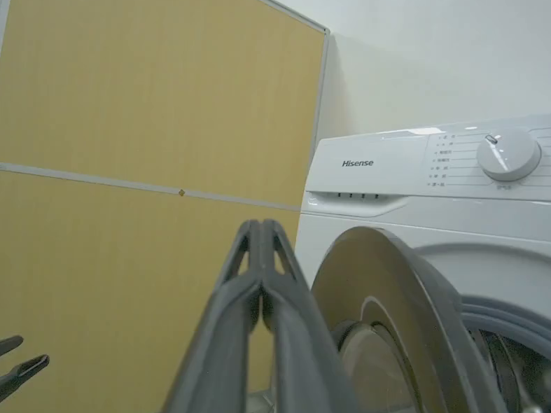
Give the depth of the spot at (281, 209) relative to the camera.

The camera sees the spot at (281, 209) at a depth of 50.9in.

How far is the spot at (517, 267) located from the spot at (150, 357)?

A straight line from the spot at (517, 267) to the spot at (150, 357) would be 38.8in long.

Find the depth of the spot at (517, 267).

Seen from the camera, the spot at (517, 267) lies at a depth of 14.7in.

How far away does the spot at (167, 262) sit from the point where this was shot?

The distance from the camera to the spot at (167, 262) is 40.7in.

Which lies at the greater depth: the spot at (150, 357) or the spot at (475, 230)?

Measured from the camera, the farther of the spot at (150, 357) and the spot at (475, 230) is the spot at (150, 357).

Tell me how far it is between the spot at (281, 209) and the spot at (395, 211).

The real-world distance between the spot at (281, 209) and the spot at (395, 211) is approximately 32.4in.

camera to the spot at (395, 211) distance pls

The spot at (395, 211) is at a depth of 19.0in.

